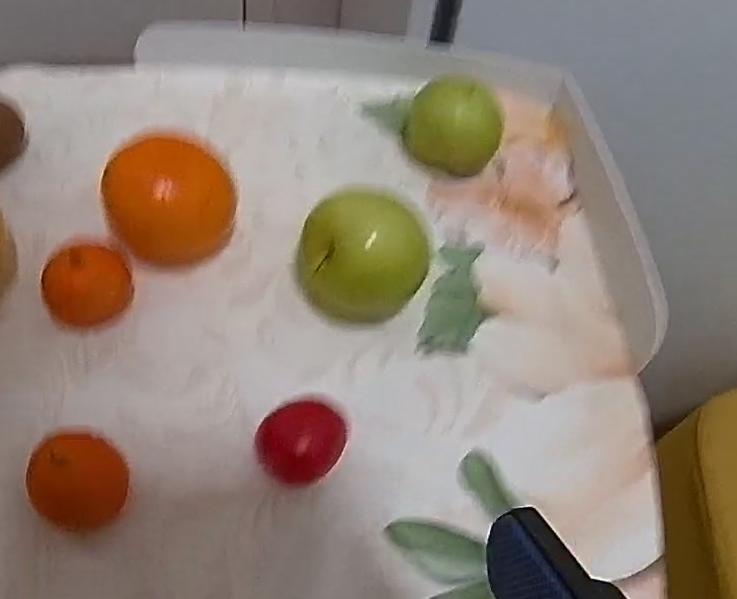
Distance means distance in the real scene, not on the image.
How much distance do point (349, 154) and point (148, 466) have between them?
0.20m

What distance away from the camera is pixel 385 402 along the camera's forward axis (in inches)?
9.61

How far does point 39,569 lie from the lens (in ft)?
0.58

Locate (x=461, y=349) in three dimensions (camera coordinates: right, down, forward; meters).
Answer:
(0.040, 0.021, 0.266)

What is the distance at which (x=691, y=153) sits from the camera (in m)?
0.51

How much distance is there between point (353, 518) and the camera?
21.3cm

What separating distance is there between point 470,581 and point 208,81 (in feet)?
1.00

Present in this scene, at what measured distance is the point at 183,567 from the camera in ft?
0.62

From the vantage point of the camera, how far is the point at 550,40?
1.388 feet

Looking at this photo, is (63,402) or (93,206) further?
(93,206)

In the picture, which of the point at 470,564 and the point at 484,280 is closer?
the point at 470,564

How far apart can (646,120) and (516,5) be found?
0.16m

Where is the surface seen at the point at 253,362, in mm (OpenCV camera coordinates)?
(-46, 25, 245)

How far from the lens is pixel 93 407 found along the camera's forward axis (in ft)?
0.72

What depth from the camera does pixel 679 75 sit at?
44.2cm

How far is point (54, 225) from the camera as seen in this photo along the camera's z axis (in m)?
0.27

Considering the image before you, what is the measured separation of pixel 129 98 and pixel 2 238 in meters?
0.15

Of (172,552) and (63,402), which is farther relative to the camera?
(63,402)

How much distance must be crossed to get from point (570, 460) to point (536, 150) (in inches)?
7.58

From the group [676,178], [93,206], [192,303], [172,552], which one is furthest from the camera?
[676,178]

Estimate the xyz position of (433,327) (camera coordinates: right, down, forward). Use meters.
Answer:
(0.029, 0.012, 0.271)

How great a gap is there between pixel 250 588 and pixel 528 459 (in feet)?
0.39

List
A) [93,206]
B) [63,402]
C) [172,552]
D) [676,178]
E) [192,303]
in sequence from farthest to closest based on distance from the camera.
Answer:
1. [676,178]
2. [93,206]
3. [192,303]
4. [63,402]
5. [172,552]
